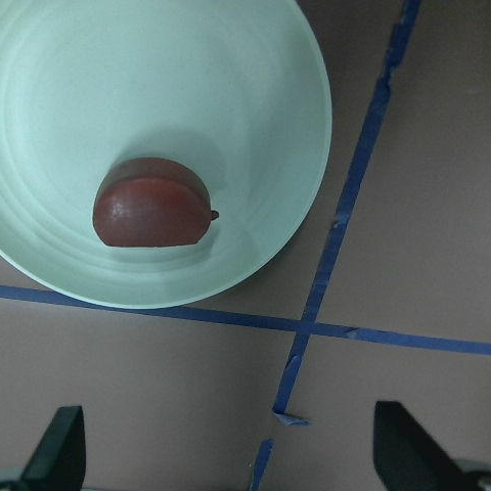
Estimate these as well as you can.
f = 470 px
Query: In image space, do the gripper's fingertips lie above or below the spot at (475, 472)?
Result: Above.
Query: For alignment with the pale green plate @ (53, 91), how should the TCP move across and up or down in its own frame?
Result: Left by 8.4 centimetres, then up by 12.8 centimetres.
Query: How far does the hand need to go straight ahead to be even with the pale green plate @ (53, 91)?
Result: 10.1 centimetres.
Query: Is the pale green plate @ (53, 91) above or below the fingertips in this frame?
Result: Above.
